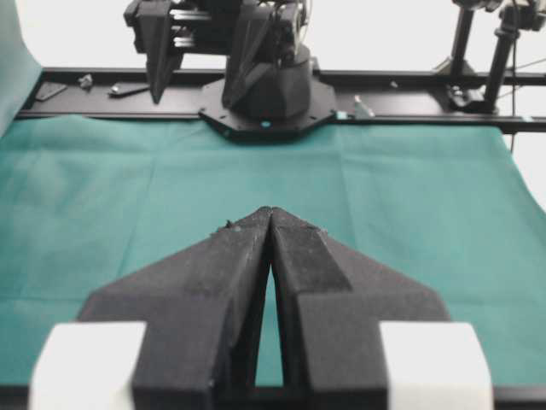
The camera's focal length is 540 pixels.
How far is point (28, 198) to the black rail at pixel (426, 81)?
591 millimeters

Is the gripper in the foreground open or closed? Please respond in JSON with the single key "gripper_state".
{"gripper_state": "closed"}

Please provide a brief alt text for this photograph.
Robot gripper above an empty teal-covered table

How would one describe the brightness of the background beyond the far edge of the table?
Very bright, nearly white

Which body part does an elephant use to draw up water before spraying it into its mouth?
Its trunk

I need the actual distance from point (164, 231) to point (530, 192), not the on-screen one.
412 millimeters

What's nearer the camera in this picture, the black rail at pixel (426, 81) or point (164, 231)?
point (164, 231)

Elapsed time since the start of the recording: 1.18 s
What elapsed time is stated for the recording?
1.18 s

